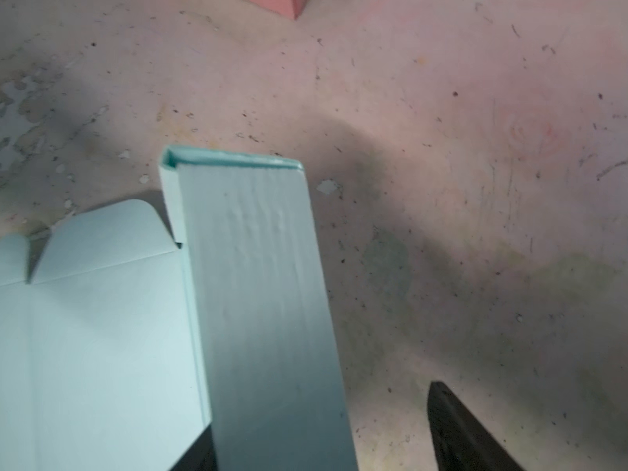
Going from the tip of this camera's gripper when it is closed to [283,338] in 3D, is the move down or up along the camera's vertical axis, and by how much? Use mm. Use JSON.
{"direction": "up", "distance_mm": 26}

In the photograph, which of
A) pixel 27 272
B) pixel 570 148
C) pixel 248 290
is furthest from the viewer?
pixel 27 272

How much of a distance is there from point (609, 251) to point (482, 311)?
0.291 ft

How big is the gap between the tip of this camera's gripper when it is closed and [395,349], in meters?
0.085

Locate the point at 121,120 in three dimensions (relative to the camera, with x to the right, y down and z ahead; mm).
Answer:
(-138, -77, 210)

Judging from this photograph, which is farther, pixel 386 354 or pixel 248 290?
pixel 386 354

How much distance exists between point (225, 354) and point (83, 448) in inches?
7.09

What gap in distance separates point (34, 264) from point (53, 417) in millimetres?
95

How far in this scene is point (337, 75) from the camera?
0.191 m

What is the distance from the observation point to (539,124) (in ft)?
0.550

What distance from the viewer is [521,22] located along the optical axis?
0.584ft

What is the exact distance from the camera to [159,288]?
0.177 m

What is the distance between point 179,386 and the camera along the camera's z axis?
0.546ft

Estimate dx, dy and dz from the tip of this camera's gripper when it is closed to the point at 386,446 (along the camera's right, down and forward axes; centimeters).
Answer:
(3.7, 6.8, 6.4)

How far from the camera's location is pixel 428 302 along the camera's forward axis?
0.163 m

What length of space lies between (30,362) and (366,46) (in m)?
0.292

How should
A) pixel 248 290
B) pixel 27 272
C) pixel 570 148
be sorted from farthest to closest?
pixel 27 272 > pixel 570 148 > pixel 248 290

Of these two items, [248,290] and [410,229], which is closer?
[248,290]

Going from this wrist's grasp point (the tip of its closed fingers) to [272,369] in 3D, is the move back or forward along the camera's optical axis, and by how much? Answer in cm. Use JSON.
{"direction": "back", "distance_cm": 1.9}

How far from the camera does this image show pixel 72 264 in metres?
0.187

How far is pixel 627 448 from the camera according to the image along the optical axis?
136mm

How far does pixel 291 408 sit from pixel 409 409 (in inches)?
4.74

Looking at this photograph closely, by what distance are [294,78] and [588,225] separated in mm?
216

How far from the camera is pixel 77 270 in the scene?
0.186 meters

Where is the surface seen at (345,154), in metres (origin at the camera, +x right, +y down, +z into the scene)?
(0.023, -0.051, 0.183)

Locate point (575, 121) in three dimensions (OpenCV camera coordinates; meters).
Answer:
(0.175, -0.071, 0.164)

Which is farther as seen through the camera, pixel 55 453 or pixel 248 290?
pixel 55 453
